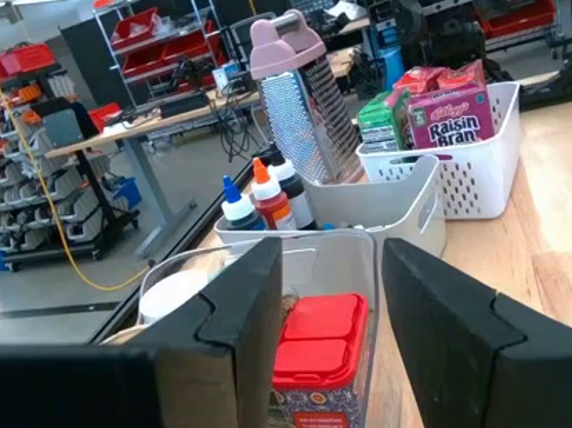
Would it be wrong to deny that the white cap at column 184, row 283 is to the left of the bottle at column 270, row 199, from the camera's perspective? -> yes
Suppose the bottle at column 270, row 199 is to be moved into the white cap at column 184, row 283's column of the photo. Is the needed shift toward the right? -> no
